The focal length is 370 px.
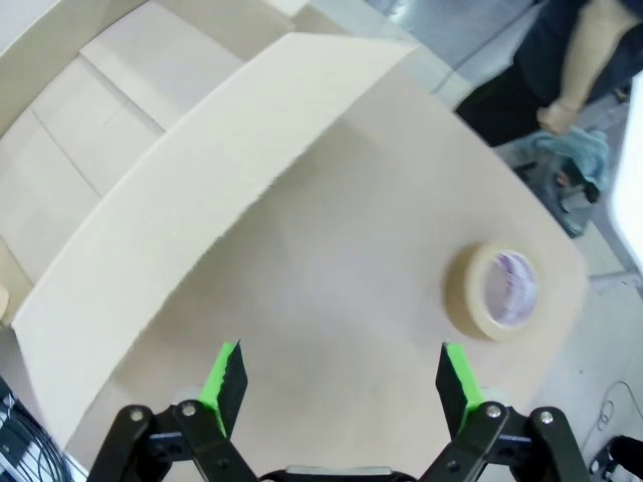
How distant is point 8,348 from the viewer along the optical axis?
291mm

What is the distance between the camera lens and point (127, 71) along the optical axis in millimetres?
354

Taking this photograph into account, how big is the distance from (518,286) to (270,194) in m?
0.269

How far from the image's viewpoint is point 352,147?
366 mm

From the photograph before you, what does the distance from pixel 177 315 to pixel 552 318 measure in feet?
1.361

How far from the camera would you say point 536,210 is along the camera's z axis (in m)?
0.381

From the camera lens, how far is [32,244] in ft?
1.035

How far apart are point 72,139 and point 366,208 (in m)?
0.335

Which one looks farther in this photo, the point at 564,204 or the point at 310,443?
the point at 564,204

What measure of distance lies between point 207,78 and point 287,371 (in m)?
0.318

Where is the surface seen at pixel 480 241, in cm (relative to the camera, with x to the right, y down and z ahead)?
(18.3, -1.0, 36.7)

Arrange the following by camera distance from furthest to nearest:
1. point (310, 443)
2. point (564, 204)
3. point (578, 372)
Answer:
1. point (578, 372)
2. point (564, 204)
3. point (310, 443)

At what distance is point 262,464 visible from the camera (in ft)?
1.025

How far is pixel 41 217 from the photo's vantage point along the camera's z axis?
0.321 m

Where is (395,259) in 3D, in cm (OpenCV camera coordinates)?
(8.3, 0.9, 35.4)

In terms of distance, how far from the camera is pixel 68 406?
6.35 inches

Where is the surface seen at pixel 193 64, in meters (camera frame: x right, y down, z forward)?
(-0.134, -0.211, 0.362)

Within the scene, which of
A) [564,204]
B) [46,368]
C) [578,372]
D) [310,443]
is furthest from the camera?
[578,372]

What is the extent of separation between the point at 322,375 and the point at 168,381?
0.483 ft

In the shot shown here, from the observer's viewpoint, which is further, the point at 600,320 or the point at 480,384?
the point at 600,320

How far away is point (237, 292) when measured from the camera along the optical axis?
1.096 feet

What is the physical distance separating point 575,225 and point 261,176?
1.174m

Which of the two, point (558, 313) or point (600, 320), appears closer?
point (558, 313)
